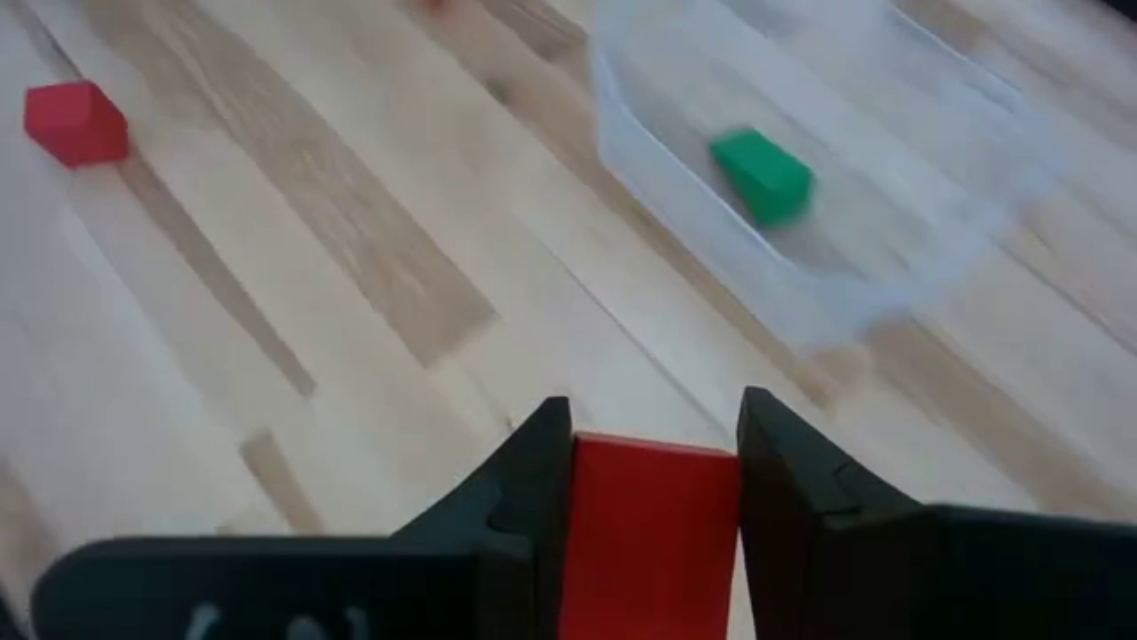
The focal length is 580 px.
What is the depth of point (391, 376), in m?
0.277
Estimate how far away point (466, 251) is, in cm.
30.8
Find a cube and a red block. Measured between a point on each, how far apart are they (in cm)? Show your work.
Cube: at (768, 176), depth ~ 30.5 cm
Red block: at (652, 521), depth ~ 8.9 cm
Gap across the image ~ 14.1 cm
Depth gap = 30.5 - 8.9 = 21.6 cm
Total distance = sqrt(gap across the image**2 + depth gap**2) = sqrt(14.1**2 + 21.6**2) = 25.8 cm
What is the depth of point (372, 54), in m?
0.357
